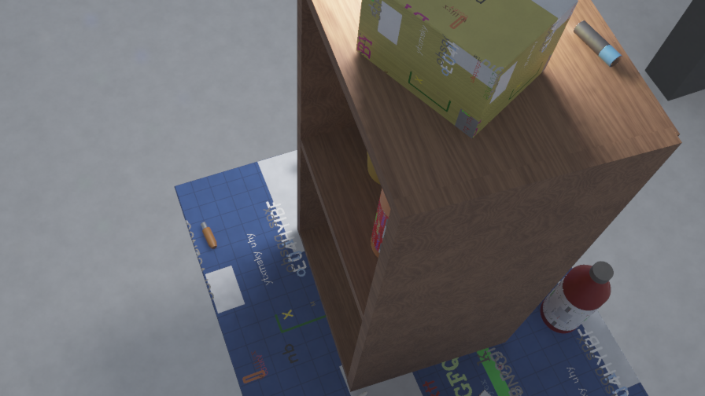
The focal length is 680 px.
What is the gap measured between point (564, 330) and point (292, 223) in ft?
1.582

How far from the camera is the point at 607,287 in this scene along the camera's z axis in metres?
0.995

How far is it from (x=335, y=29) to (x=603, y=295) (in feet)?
1.984

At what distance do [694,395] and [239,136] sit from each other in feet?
5.422

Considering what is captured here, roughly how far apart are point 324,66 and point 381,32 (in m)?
0.222

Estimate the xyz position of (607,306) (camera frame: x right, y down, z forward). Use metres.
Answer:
(0.804, 0.341, 2.144)

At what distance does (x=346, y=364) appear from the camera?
1043 mm

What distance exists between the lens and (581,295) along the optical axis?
3.268ft

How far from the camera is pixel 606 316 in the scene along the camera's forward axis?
2.127 meters

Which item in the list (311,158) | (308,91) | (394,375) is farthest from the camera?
(394,375)

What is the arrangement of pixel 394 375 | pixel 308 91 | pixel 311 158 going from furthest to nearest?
1. pixel 394 375
2. pixel 311 158
3. pixel 308 91

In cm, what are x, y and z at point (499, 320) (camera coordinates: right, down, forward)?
(20.4, 17.0, 94.9)

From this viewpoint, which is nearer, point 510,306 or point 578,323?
point 510,306

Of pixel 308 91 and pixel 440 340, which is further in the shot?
pixel 440 340

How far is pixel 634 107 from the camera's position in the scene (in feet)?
2.000

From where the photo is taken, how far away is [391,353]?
91.5cm

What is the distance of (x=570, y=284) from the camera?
39.70 inches

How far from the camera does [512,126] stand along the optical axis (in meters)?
0.590

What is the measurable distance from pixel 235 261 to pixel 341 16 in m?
0.594

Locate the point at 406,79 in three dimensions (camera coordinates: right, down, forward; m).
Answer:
(0.047, -0.103, 0.592)

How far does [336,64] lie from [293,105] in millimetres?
1842

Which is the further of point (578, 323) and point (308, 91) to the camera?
point (578, 323)

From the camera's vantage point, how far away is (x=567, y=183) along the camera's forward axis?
1.932ft
